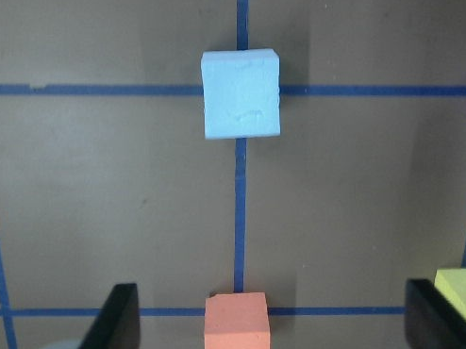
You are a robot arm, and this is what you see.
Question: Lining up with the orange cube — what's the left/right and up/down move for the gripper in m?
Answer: Roughly 0.011 m left and 0.155 m down.

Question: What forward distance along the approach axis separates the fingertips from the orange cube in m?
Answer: The orange cube is 0.231 m ahead.

